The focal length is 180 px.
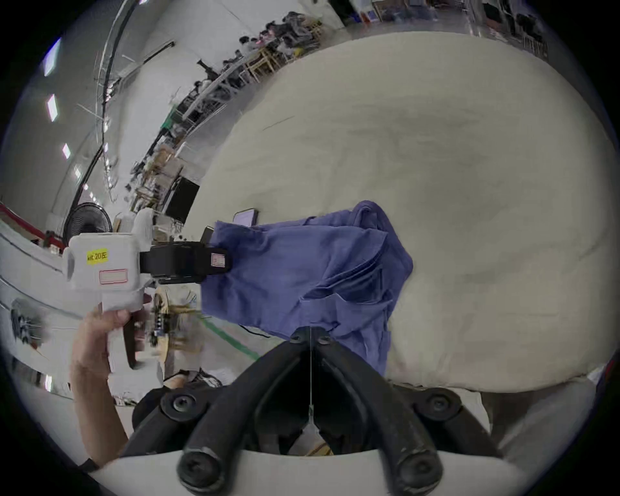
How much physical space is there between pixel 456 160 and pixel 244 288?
383 mm

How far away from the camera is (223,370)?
3.213ft

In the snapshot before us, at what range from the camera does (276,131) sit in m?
0.48

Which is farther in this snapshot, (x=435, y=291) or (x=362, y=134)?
(x=362, y=134)

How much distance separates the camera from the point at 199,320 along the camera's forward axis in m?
1.20

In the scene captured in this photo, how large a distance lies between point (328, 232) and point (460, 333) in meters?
0.21

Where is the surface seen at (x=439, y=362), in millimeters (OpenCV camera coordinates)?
(155, 136, 154)

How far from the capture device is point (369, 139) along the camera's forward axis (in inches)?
11.76

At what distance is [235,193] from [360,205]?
36.9 centimetres

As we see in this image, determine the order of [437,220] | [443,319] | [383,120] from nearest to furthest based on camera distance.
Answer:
[443,319]
[437,220]
[383,120]

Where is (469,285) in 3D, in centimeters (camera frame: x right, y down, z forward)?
(19.1, 4.4, 16.3)

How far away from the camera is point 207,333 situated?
112.7cm

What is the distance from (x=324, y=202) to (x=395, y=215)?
120 millimetres

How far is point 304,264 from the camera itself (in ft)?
0.79

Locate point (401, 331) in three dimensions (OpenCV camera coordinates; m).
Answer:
(0.112, 0.102, 0.191)

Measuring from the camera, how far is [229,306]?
0.25m

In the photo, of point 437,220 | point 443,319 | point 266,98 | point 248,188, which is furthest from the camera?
point 266,98

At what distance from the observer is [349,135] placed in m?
0.33

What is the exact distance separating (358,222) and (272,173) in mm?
270

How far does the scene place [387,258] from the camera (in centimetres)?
21.4

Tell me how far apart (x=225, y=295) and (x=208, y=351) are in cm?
123.7

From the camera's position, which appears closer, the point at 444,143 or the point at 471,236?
the point at 471,236

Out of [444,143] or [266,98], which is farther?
[266,98]
